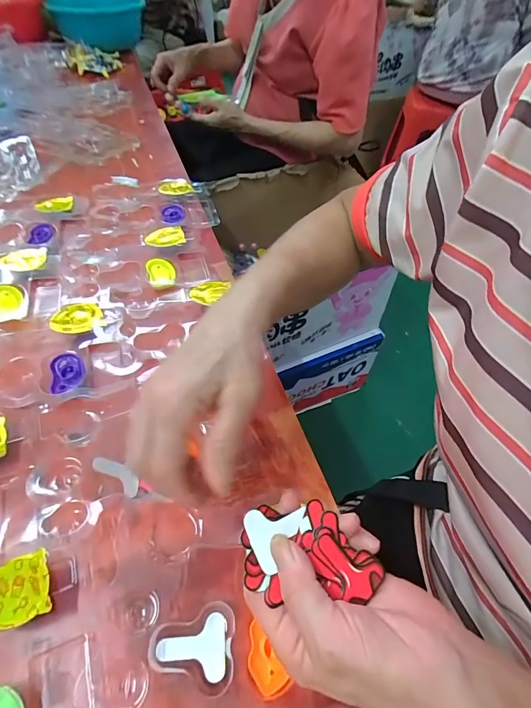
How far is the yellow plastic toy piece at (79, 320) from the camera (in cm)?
39.7
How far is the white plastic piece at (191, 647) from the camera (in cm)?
24.2
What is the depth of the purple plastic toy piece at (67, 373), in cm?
36.2
